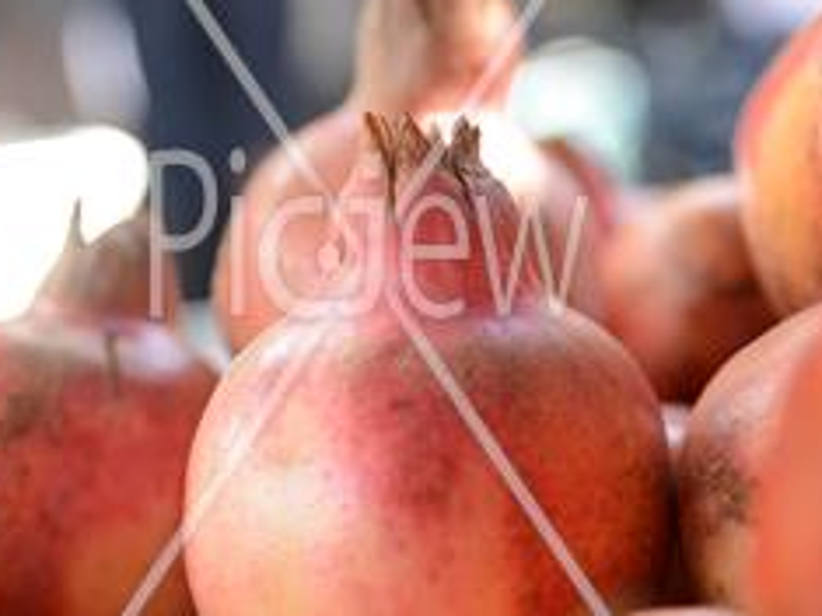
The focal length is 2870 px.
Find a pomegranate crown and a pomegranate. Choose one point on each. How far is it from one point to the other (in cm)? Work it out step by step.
Pomegranate crown: at (428, 152), depth ≈ 55.0 cm
Pomegranate: at (400, 463), depth ≈ 51.7 cm
Difference across the image ≈ 5.8 cm
Depth difference = 55.0 − 51.7 = 3.3 cm
Total distance = √(difference across the image² + depth difference²) = √(5.8² + 3.3²) = 6.7 cm
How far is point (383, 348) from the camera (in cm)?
52.9
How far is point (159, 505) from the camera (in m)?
0.59
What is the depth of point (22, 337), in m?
0.61
